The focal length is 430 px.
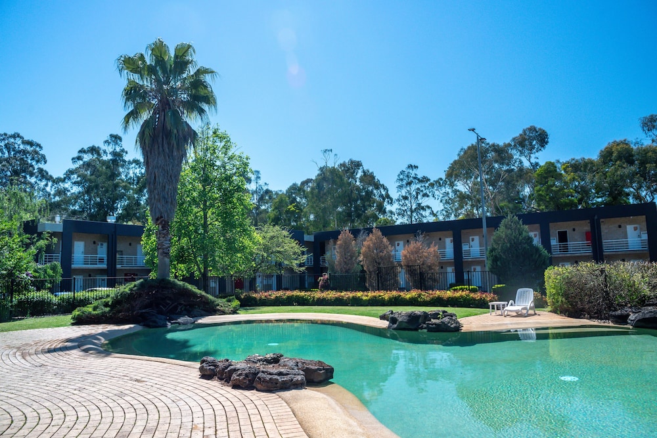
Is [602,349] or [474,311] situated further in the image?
[474,311]

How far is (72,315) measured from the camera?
16016mm

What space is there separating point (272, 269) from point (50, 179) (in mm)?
37511

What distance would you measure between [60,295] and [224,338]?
10.8m

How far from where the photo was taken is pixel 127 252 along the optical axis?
115ft

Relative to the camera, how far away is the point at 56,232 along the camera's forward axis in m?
31.8

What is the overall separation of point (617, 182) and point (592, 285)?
29.5 metres

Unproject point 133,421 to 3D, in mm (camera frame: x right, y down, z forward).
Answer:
(-2167, 2243, 4734)

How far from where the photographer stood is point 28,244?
96.0 feet

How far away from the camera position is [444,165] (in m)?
51.3

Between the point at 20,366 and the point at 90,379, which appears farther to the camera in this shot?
the point at 20,366

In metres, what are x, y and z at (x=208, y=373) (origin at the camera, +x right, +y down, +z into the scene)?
(-1.98, 2.55, 7.04)

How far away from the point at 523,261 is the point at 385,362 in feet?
44.8

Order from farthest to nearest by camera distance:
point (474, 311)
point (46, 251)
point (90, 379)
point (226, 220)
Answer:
point (46, 251)
point (226, 220)
point (474, 311)
point (90, 379)

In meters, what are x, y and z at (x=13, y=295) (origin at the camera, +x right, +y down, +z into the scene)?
(-13.14, 3.18, 17.81)

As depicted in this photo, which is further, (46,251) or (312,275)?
(312,275)

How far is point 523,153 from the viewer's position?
157 ft

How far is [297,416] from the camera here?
504 centimetres

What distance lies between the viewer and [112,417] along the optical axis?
4.87 meters

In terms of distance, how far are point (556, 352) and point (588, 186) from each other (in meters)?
36.2

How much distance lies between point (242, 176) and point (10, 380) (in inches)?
801

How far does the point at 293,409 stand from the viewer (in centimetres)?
529

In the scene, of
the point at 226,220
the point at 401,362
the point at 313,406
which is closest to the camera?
the point at 313,406
